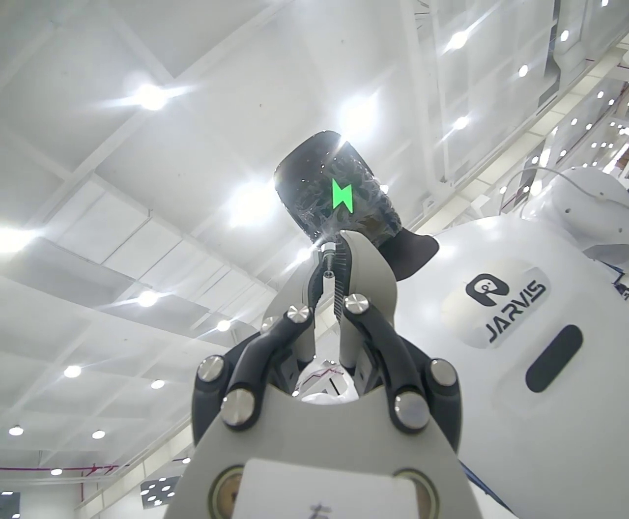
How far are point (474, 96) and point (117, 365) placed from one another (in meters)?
8.613

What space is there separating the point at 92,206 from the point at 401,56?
17.291ft

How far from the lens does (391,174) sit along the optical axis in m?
4.744

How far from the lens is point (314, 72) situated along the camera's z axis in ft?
10.535

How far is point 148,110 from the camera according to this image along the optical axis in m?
3.008

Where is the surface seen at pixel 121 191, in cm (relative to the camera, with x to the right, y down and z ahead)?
(-329.0, -92.9, 359.2)

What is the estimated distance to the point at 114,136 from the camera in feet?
10.048

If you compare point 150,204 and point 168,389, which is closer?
point 150,204

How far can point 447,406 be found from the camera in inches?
2.46

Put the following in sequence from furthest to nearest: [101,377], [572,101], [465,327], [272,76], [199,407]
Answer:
[101,377]
[572,101]
[272,76]
[465,327]
[199,407]

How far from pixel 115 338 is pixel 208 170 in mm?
3804

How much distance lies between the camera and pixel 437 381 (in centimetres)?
6.7

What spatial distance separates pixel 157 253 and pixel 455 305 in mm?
5170

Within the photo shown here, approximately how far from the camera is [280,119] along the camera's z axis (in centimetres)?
348.6

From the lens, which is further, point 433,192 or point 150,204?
point 433,192

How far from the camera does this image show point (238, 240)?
447.9 centimetres

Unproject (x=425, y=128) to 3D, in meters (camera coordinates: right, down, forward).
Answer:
(1.770, -2.088, 4.051)
